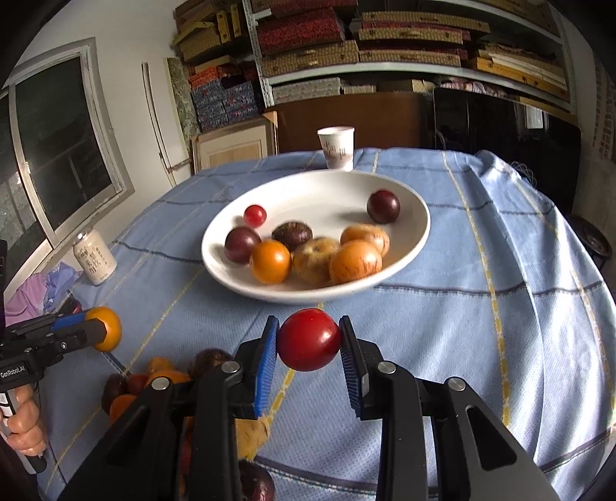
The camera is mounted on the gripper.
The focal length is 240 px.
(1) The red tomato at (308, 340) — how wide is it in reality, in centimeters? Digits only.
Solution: 3.2
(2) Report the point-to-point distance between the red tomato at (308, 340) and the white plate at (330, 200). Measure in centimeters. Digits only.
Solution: 26.1
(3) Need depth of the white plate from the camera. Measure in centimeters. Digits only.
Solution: 33.3
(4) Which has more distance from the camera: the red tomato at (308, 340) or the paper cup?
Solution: paper cup
